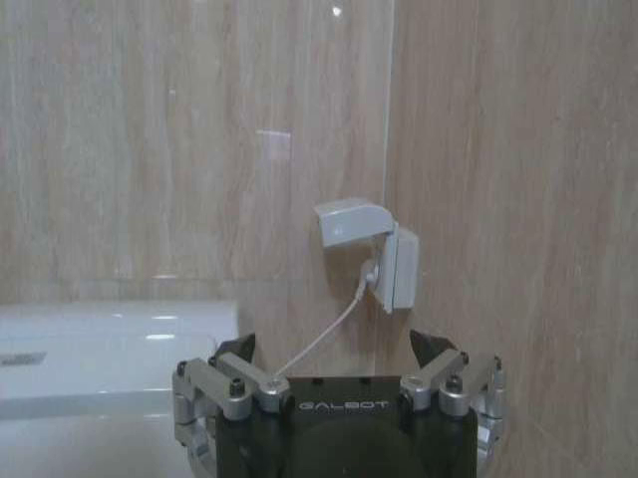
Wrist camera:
The estimated depth of the spot at pixel [383, 218] from the camera is 41.0 centimeters.
The spot at pixel [230, 365] is at a depth of 13.9 centimeters.
The spot at pixel [469, 340] lies at a distance from the spot at pixel [383, 218] of about 15.1 centimeters.
As far as I can tell, the spot at pixel [469, 340] is 31.4 centimeters from the camera.
The spot at pixel [493, 415] has a depth from the camera of 14.9 centimeters.
The distance between the lens and the spot at pixel [157, 285] is 49.9 centimeters.
The actual distance between the spot at pixel [143, 315] and the spot at pixel [493, 415] is close to 39.8 centimeters.
